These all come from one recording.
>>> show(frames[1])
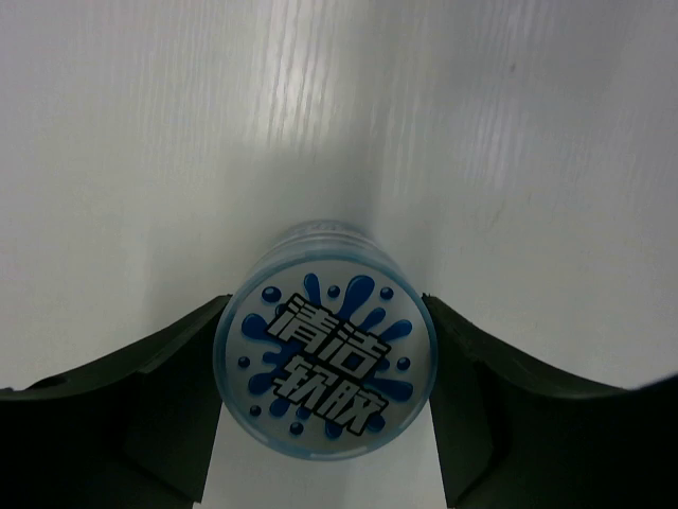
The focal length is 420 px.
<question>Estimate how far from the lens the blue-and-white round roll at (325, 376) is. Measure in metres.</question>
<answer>~0.112 m</answer>
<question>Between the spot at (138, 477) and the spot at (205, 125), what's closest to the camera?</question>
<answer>The spot at (138, 477)</answer>
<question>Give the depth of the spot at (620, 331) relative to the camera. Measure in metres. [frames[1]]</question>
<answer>~0.208 m</answer>
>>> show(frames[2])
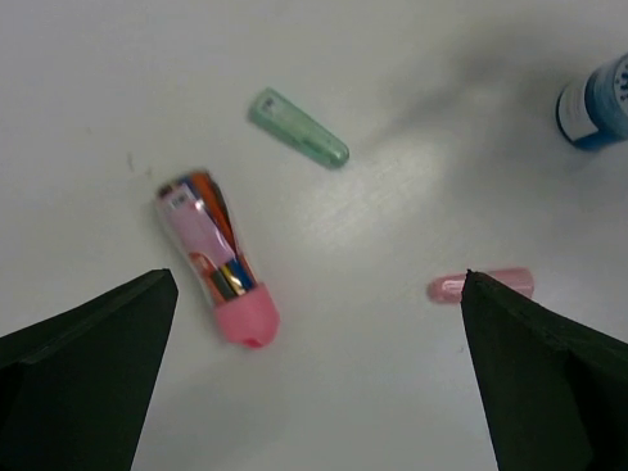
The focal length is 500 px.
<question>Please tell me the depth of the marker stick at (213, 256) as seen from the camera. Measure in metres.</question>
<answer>~0.349 m</answer>
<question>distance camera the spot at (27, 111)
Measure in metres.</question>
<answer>~0.377 m</answer>
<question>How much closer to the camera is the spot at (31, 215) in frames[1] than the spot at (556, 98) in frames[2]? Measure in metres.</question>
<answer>0.258 m</answer>
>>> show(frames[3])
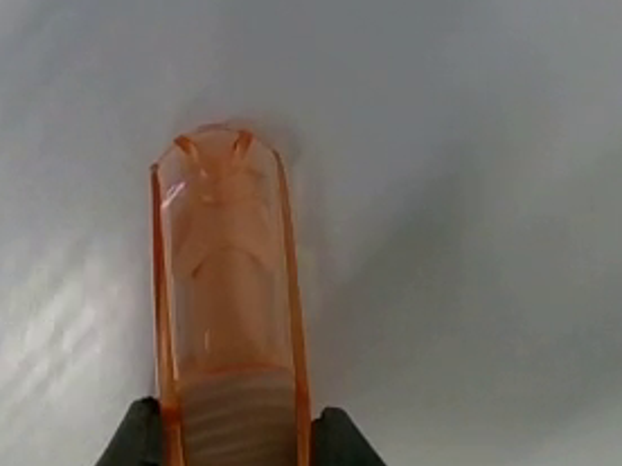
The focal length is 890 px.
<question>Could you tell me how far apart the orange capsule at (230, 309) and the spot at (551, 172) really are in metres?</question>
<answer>~0.056 m</answer>
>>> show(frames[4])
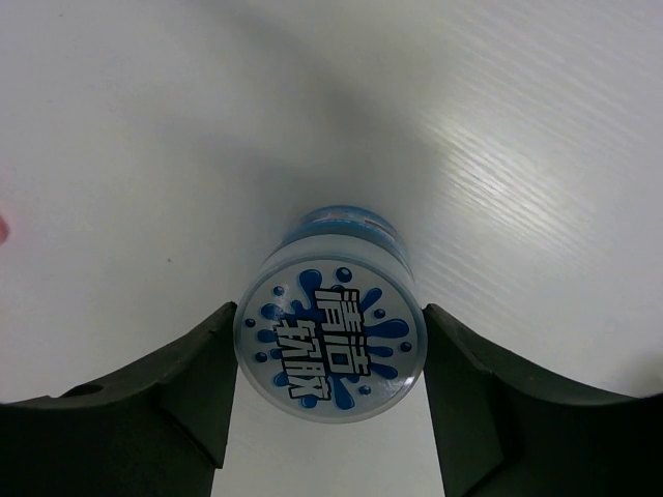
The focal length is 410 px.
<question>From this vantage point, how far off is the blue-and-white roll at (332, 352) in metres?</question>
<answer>~0.131 m</answer>
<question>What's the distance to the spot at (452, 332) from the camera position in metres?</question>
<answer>~0.111 m</answer>
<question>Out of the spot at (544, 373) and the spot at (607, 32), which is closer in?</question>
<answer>The spot at (544, 373)</answer>
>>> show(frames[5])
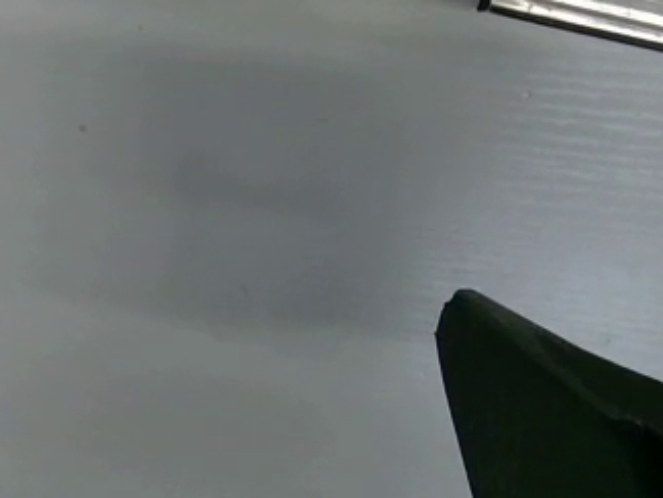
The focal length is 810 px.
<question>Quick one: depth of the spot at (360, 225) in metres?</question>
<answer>~0.257 m</answer>
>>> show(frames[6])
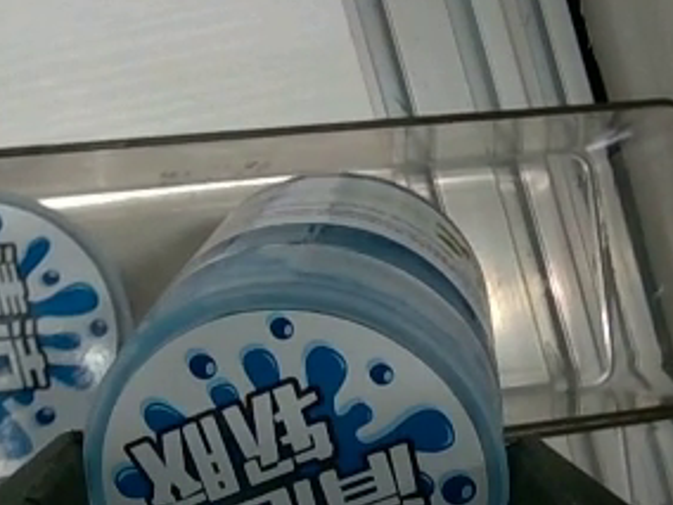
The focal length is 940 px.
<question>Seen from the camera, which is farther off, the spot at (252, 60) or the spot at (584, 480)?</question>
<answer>The spot at (252, 60)</answer>
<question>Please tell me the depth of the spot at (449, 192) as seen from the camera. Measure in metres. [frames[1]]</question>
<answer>~0.185 m</answer>
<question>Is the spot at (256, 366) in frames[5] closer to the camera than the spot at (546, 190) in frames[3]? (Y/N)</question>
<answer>N</answer>
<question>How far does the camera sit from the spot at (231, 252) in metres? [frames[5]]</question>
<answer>~0.265 m</answer>
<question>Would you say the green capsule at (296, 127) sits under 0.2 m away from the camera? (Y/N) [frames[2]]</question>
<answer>N</answer>
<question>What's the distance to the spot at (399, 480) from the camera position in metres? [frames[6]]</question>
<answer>~0.131 m</answer>
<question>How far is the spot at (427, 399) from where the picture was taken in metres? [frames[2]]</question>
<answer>~0.400 m</answer>
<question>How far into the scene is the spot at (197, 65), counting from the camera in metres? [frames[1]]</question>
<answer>~0.165 m</answer>
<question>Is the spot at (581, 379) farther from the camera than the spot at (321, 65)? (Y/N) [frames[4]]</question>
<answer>Y</answer>
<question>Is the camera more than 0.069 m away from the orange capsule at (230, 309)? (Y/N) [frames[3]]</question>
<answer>Y</answer>
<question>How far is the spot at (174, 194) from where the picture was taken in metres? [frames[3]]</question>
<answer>~0.129 m</answer>
